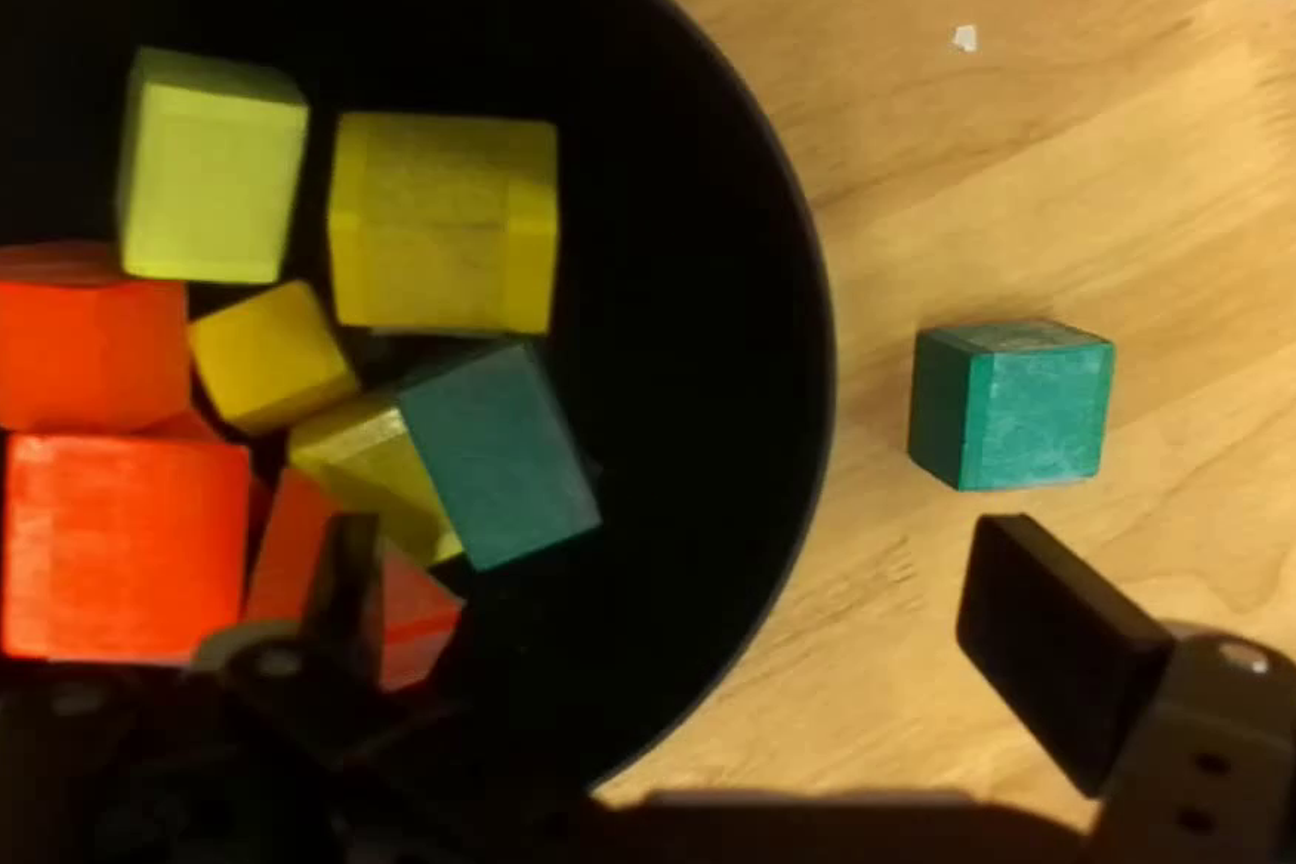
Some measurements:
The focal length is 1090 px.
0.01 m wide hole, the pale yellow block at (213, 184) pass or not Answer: no
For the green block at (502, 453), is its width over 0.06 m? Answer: no
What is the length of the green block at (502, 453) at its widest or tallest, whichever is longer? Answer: about 0.041 m
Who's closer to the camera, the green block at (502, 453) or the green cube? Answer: the green block
